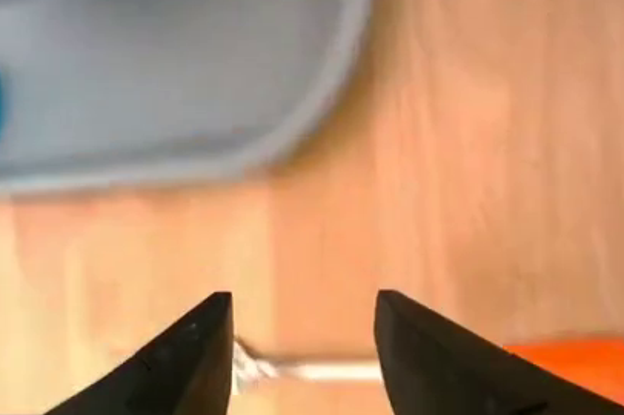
Wrist image vertical direction from the tool axis for the orange-yellow handle: Down.
the orange-yellow handle forward separation from the fingertips along the approach axis: 34 mm.
the orange-yellow handle offset from gripper (L/R): 95 mm to the right.
